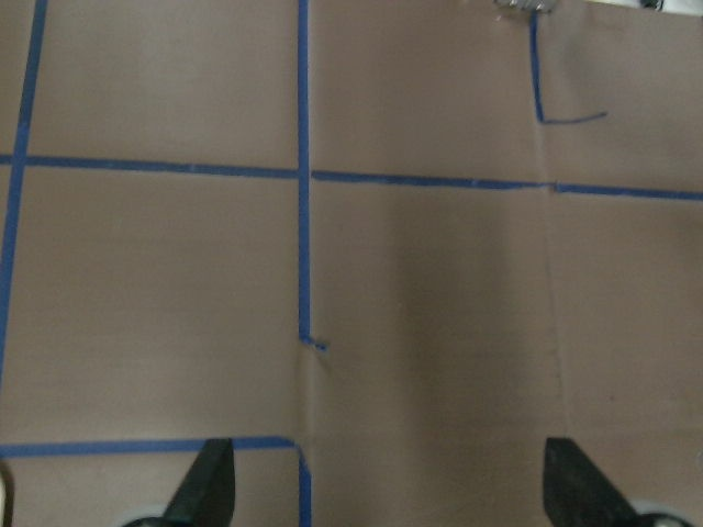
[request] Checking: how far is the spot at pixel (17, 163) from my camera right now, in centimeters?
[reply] 42.9
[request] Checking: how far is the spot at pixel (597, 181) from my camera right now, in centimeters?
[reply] 52.7
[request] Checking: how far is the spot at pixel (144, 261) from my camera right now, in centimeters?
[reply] 43.0
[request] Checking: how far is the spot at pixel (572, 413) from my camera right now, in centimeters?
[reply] 46.8
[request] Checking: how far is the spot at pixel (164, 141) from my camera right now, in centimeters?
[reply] 45.5
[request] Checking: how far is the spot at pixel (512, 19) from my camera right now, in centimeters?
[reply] 54.9
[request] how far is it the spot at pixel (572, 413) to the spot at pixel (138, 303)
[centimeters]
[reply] 39.6
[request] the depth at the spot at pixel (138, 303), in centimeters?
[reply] 42.3
